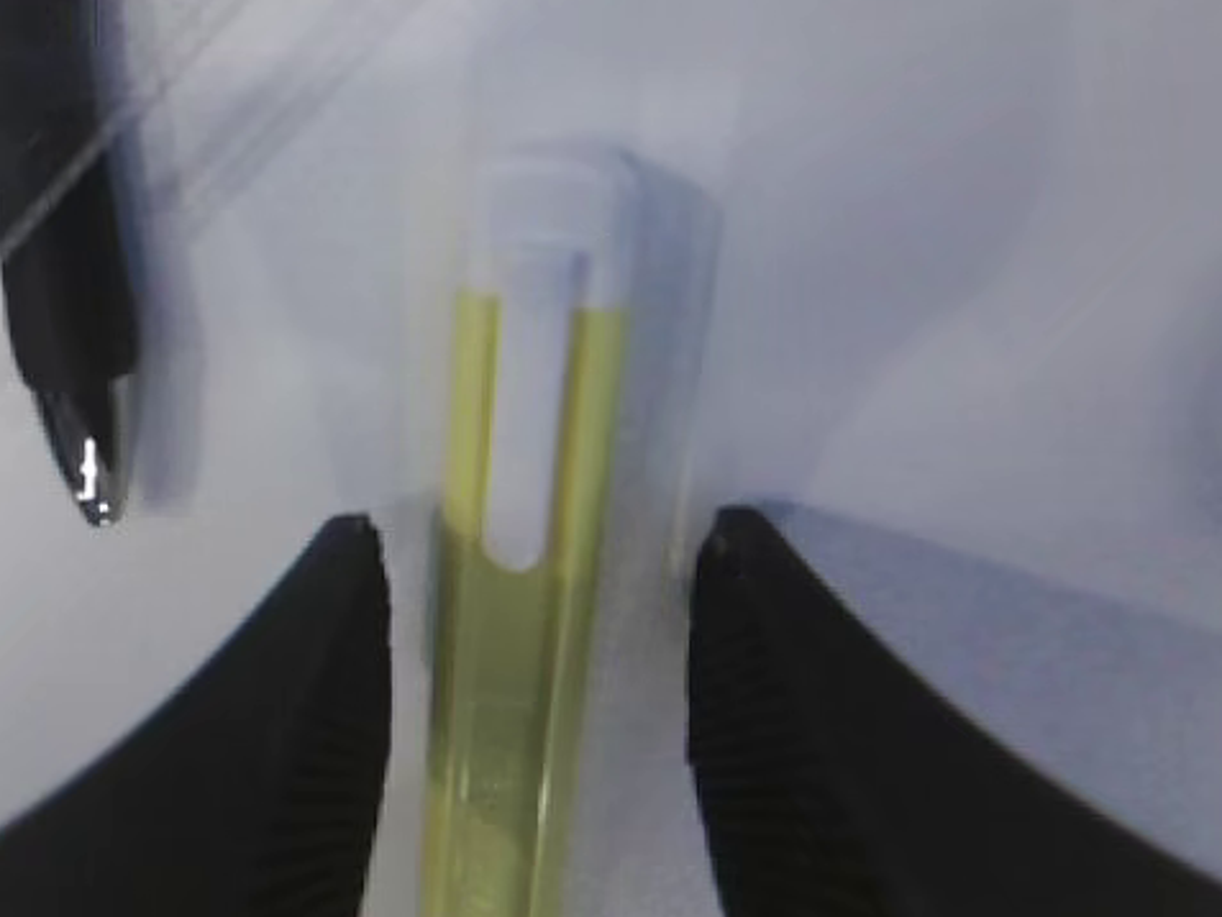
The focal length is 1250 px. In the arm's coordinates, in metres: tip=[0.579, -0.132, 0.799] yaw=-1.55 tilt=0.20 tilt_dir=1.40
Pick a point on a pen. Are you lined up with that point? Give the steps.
Pen: at (37, 180)
Where the gripper would land: (530, 546)
Error right in the picture: about -0.045 m
Error up in the picture: about 0.035 m
Picture right, in the arm's axes = (cos(yaw), sin(yaw)) = (cos(-1.55), sin(-1.55)) = (0.021, -1.000)
Picture up, in the arm's axes = (-sin(yaw), cos(yaw)) = (1.000, 0.021)
Move = error right * picture right + error up * picture up = -0.045 * (0.021, -1.000) + 0.035 * (1.000, 0.021) = (0.034, 0.046) m
New position = tip + move = (0.579, -0.132) + (0.034, 0.046) = (0.613, -0.086) m
Distance to move = sqrt(0.034^2 + 0.046^2) = 0.057 m
Lined up (within 0.02 m)? 0.057 >= 0.02, so no
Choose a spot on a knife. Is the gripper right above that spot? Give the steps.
Knife: at (534, 408)
Where the gripper would land: (530, 546)
Error right in the picture: about 0.001 m
Error up in the picture: about 0.018 m
Picture right, in the arm's axes = (cos(yaw), sin(yaw)) = (cos(-1.55), sin(-1.55)) = (0.021, -1.000)
Picture up, in the arm's axes = (-sin(yaw), cos(yaw)) = (1.000, 0.021)
Move = error right * picture right + error up * picture up = 0.001 * (0.021, -1.000) + 0.018 * (1.000, 0.021) = (0.018, -0.001) m
New position = tip + move = (0.579, -0.132) + (0.018, -0.001) = (0.597, -0.133) m
Distance to move = sqrt(0.018^2 + (-0.001)^2) = 0.018 m
Lined up (within 0.02 m)? 0.018 < 0.02, so yes
